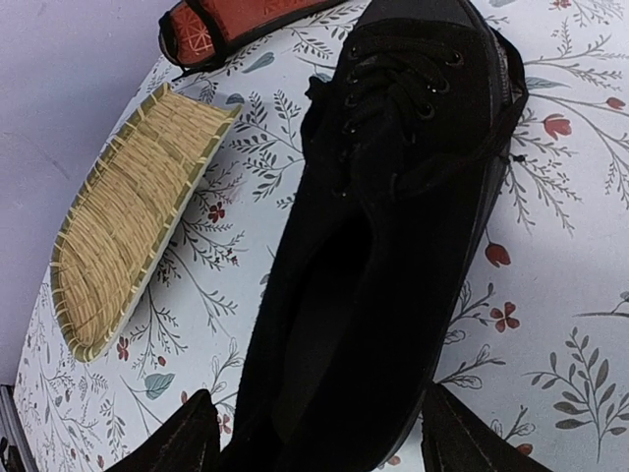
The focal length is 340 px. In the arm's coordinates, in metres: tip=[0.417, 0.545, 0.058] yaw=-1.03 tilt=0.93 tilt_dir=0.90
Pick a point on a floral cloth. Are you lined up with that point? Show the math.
Floral cloth: at (534, 356)
Going straight down, the gripper lands at: (320, 405)
Gap right in the picture ≈ 0.071 m
Gap up in the picture ≈ 0.008 m
Picture right, in the arm's axes = (cos(yaw), sin(yaw)) = (cos(-1.03), sin(-1.03)) = (0.515, -0.857)
Picture up, in the arm's axes = (-sin(yaw), cos(yaw)) = (0.857, 0.515)
Move = gap right × picture right + gap up × picture up = 0.071 × (0.515, -0.857) + 0.008 × (0.857, 0.515) = (0.043, -0.057) m
Target = tip + move = (0.417, 0.545) + (0.043, -0.057) = (0.460, 0.488) m
Length of the move = √(0.043² + (-0.057)²) = 0.071 m
Lined up (within 0.02 m)? 0.071 ≥ 0.02, so no
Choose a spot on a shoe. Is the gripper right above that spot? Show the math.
Shoe: at (201, 31)
Going straight down, the gripper lands at: (320, 405)
Gap right in the picture ≈ -0.103 m
Gap up in the picture ≈ 0.266 m
Picture right, in the arm's axes = (cos(yaw), sin(yaw)) = (cos(-1.03), sin(-1.03)) = (0.515, -0.857)
Picture up, in the arm's axes = (-sin(yaw), cos(yaw)) = (0.857, 0.515)
Move = gap right × picture right + gap up × picture up = -0.103 × (0.515, -0.857) + 0.266 × (0.857, 0.515) = (0.175, 0.225) m
Target = tip + move = (0.417, 0.545) + (0.175, 0.225) = (0.592, 0.770) m
Length of the move = √(0.175² + 0.225²) = 0.285 m
Lined up (within 0.02 m)? 0.285 ≥ 0.02, so no
